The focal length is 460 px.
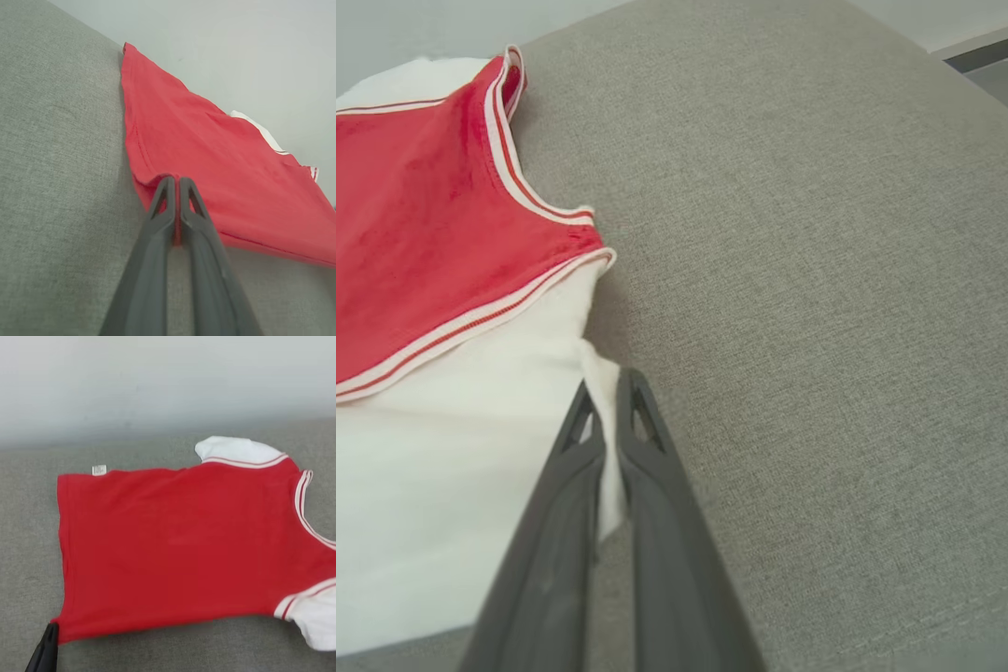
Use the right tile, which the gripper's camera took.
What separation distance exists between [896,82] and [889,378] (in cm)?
21.0

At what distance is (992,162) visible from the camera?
254mm

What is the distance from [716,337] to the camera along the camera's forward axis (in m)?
0.21

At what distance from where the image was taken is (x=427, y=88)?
0.31 metres

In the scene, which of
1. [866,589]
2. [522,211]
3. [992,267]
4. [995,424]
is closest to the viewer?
[866,589]

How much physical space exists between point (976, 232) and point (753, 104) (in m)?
0.15

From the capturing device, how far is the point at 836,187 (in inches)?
9.78

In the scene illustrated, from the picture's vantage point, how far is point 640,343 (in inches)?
8.21

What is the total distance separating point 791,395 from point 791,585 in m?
0.07

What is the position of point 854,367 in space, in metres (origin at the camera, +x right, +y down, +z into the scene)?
(0.076, 0.014, 0.198)

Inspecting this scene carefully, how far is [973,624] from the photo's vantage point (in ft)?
0.49

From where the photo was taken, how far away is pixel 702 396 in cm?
19.5

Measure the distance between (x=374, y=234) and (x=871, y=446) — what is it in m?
0.26

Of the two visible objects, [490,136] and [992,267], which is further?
[490,136]

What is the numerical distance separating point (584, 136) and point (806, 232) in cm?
15.2

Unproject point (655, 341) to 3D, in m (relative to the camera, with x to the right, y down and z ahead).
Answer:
(-0.008, 0.003, 0.209)

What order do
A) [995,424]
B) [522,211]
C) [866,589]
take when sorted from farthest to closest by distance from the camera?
[522,211] → [995,424] → [866,589]

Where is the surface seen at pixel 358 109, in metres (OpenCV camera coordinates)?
(-0.227, -0.166, 0.317)

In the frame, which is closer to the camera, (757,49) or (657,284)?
(657,284)

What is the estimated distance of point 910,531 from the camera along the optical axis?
16.5cm

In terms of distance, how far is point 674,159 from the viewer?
0.27 meters

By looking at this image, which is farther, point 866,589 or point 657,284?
point 657,284

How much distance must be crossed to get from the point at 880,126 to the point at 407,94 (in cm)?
31.0
